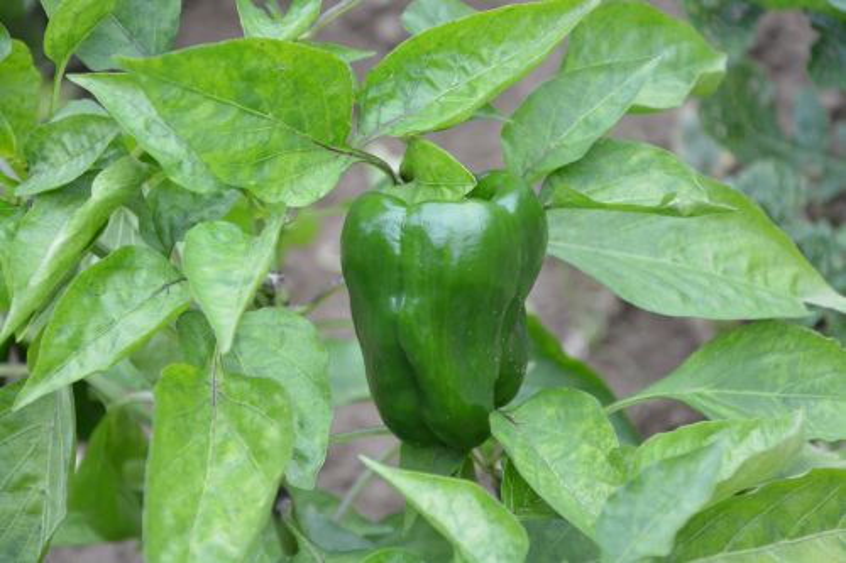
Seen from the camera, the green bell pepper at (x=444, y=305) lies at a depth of 29 inches.
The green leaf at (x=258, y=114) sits 27 inches from the camera.
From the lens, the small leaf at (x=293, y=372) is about 28 inches away.
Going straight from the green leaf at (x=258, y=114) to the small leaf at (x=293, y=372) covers 4 inches.
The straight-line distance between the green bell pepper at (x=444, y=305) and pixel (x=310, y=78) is 4 inches.
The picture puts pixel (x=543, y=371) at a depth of 37 inches.
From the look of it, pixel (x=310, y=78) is 27 inches from the camera.
